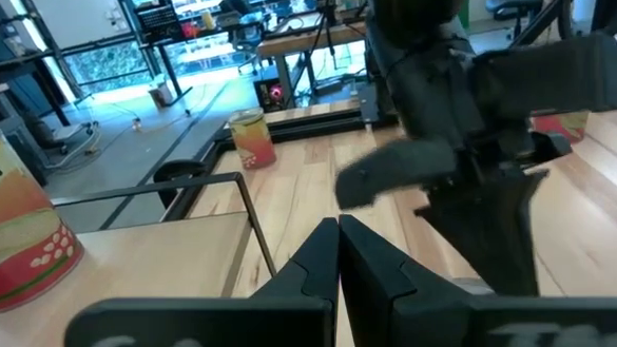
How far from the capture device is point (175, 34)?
3.756m

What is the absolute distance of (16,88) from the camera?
11.195 ft

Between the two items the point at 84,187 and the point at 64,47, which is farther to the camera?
the point at 64,47

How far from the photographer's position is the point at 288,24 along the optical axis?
6.980ft

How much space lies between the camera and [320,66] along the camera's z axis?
3125mm

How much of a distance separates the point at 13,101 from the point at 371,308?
14.793 feet

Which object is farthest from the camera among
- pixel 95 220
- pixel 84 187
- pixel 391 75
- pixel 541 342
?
pixel 84 187

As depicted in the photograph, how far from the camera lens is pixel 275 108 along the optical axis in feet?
8.245

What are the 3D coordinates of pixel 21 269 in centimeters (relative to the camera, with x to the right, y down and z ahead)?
(-17.8, 5.9, 20.7)

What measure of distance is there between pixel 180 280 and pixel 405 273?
0.173 m

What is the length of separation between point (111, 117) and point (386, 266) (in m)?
4.900

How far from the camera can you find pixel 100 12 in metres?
3.847

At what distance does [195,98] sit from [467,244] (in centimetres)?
433.9

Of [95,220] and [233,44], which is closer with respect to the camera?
[95,220]

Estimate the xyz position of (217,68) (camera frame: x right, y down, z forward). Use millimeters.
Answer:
(-1070, -1244, 3998)

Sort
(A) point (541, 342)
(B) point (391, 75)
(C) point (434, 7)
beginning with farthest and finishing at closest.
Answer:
1. (B) point (391, 75)
2. (C) point (434, 7)
3. (A) point (541, 342)

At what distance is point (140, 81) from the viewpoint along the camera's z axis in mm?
4201

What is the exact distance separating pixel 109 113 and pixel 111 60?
67.4cm

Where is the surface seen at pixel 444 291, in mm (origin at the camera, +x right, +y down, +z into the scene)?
(24, 21, 60)

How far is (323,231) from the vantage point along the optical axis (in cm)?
9.3

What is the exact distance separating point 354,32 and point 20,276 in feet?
5.849

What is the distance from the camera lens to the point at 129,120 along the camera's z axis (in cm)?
398.2

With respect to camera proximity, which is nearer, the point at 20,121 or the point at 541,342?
the point at 541,342
